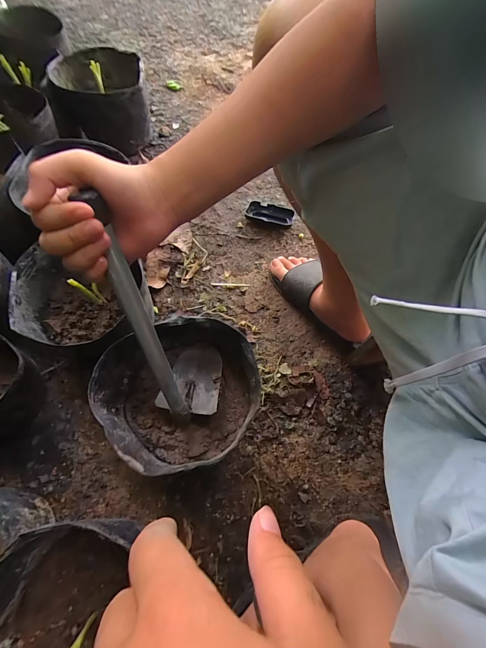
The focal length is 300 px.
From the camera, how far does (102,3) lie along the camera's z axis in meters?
1.109

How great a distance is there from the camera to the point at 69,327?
487mm

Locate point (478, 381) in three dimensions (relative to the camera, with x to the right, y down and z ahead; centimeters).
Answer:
(17.6, 4.3, 22.4)

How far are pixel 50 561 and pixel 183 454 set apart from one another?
19.8 centimetres

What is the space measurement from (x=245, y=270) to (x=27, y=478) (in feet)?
1.695

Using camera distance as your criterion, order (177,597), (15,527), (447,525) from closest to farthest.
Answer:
(177,597) < (447,525) < (15,527)

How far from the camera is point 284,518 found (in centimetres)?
45.1

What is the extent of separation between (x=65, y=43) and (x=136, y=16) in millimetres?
561

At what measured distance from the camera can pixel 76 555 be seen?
0.380m

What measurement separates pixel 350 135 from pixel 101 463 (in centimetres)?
54.1

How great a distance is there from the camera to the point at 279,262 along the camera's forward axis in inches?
23.98

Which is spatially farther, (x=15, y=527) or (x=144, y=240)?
(x=15, y=527)

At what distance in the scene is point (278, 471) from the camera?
1.564 ft

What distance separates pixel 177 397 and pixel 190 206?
0.752 feet

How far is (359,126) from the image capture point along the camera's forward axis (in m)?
0.249

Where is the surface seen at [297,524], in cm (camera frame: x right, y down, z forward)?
(8.1, 30.0, 45.0)

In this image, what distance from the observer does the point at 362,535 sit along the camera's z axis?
0.389m

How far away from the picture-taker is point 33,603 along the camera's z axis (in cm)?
35.8

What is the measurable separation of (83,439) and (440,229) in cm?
56.2

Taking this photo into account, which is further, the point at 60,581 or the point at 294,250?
the point at 294,250

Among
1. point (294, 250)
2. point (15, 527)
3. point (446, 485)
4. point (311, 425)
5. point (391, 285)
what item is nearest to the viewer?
point (446, 485)

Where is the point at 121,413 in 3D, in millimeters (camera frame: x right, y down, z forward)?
(-172, 127, 425)

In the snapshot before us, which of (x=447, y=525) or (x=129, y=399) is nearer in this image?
(x=447, y=525)
